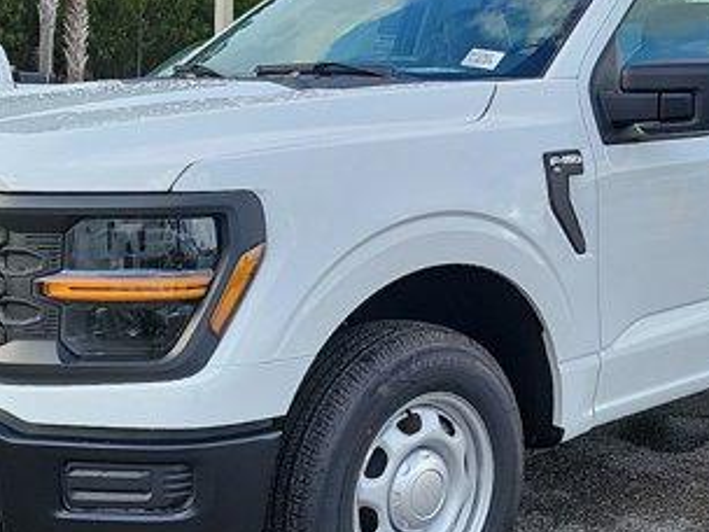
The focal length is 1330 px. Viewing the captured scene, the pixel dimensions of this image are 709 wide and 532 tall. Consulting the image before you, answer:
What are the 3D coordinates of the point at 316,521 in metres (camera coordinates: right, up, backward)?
(-0.08, -0.57, -2.97)

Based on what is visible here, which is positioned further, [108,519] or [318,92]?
[318,92]

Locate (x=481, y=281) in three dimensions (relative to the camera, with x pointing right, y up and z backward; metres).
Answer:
(0.33, -0.04, -3.45)

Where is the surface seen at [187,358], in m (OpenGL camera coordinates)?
(-0.35, -0.19, -2.78)

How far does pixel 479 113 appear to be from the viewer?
341 centimetres

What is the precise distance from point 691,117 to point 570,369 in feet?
2.47

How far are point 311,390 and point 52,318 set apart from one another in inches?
23.7

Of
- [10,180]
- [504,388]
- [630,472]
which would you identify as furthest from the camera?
[630,472]

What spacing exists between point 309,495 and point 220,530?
8.8 inches

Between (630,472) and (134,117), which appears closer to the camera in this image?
(134,117)

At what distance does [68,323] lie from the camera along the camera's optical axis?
2.82 m

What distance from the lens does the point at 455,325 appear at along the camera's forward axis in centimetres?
362

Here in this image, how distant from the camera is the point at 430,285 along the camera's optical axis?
3465mm

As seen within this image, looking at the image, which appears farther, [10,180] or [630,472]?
[630,472]

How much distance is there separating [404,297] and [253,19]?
5.74 feet

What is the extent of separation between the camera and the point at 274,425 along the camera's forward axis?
2.89 m

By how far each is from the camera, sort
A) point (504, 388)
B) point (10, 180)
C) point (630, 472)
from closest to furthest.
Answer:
point (10, 180) → point (504, 388) → point (630, 472)

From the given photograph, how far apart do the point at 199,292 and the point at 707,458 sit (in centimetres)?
276

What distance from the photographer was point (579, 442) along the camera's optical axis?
5.12 metres

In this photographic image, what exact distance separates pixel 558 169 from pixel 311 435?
1.03 meters

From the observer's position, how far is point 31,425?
2.81m

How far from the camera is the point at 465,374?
10.7 feet

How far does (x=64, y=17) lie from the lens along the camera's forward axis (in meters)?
30.1
